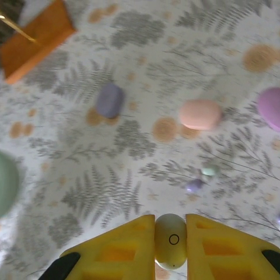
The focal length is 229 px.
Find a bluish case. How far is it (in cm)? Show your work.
Location: (109, 100)
Edge pixels: (102, 116), (117, 86)
Apparent span = √((117 - 102)² + (116 - 86)²) = 34 px
True span ≈ 5.7 cm
Depth = focal length · true span / apparent span = 229 · 5.7 / 34 = 38.4 cm
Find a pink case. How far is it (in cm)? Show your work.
Location: (200, 114)
Edge pixels: (200, 99), (200, 130)
Apparent span = 130 - 99 = 31 px
True span ≈ 4.3 cm
Depth = focal length · true span / apparent span = 229 · 4.3 / 31 = 31.8 cm
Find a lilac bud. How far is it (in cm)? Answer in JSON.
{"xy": [194, 186], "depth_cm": 30.3}
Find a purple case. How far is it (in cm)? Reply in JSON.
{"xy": [279, 109], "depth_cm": 27.3}
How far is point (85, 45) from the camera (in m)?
0.48
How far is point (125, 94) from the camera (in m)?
0.41
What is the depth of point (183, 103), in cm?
35.7
